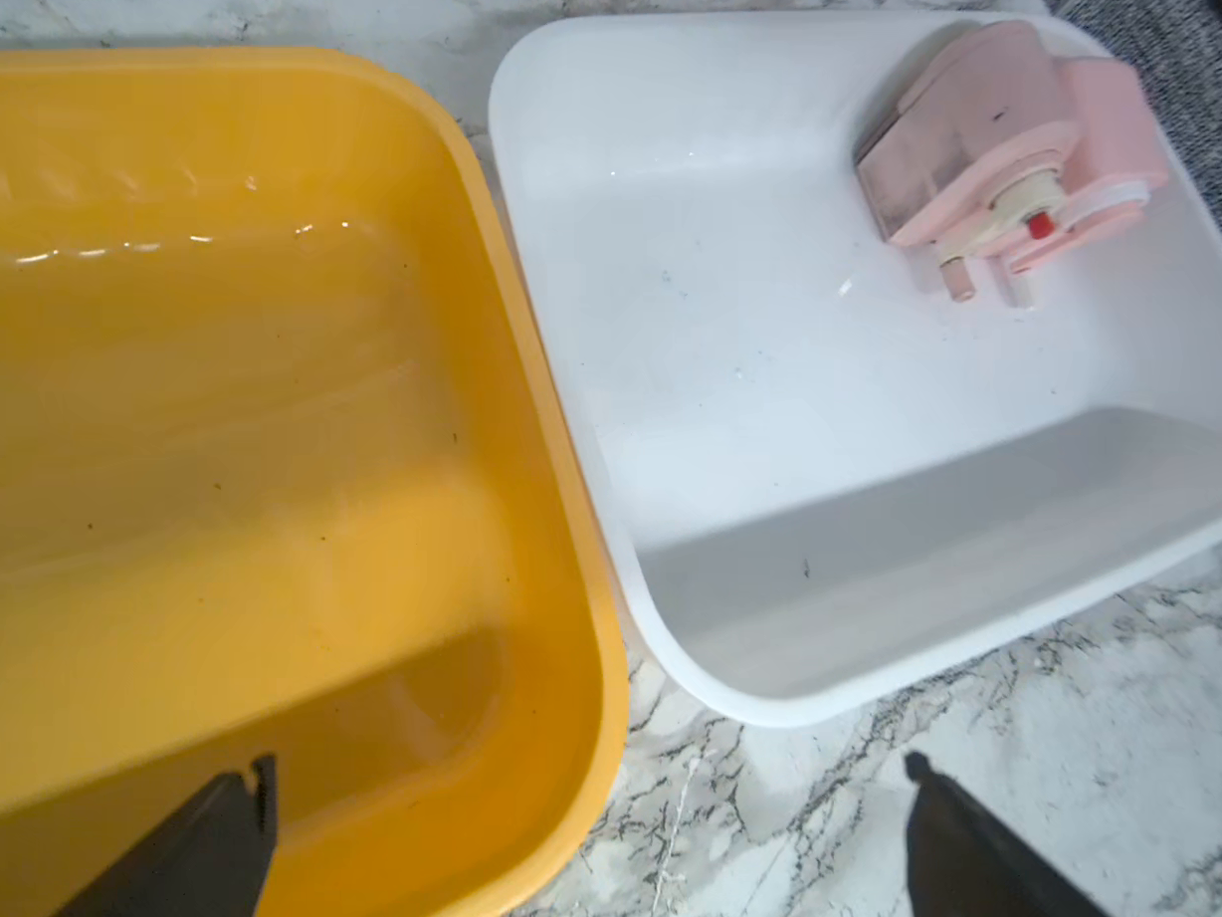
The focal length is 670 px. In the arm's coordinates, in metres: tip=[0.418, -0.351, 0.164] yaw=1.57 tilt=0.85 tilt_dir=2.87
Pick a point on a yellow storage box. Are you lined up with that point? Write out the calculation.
Yellow storage box: at (110, 439)
Spot straight below the gripper: (444, 732)
Error right in the picture ≈ -0.118 m
Error up in the picture ≈ 0.089 m
Picture right, in the arm's axes = (cos(yaw), sin(yaw)) = (cos(1.57), sin(1.57)) = (0.001, 1.000)
Picture up, in the arm's axes = (-sin(yaw), cos(yaw)) = (-1.000, 0.001)
Move = error right * picture right + error up * picture up = -0.118 * (0.001, 1.000) + 0.089 * (-1.000, 0.001) = (-0.089, -0.118) m
Target = tip + move = (0.418, -0.351) + (-0.089, -0.118) = (0.329, -0.469) m
Length of the move = sqrt((-0.089)^2 + (-0.118)^2) = 0.148 m
Lined up (within 0.02 m)? 0.148 >= 0.02, so no
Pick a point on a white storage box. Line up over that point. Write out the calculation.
White storage box: at (781, 439)
Spot straight below the gripper: (444, 732)
Error right in the picture ≈ 0.145 m
Error up in the picture ≈ 0.111 m
Picture right, in the arm's axes = (cos(yaw), sin(yaw)) = (cos(1.57), sin(1.57)) = (0.001, 1.000)
Picture up, in the arm's axes = (-sin(yaw), cos(yaw)) = (-1.000, 0.001)
Move = error right * picture right + error up * picture up = 0.145 * (0.001, 1.000) + 0.111 * (-1.000, 0.001) = (-0.111, 0.145) m
Target = tip + move = (0.418, -0.351) + (-0.111, 0.145) = (0.307, -0.206) m
Length of the move = sqrt((-0.111)^2 + 0.145^2) = 0.183 m
Lined up before moving (within 0.02 m)? 0.183 >= 0.02, so no
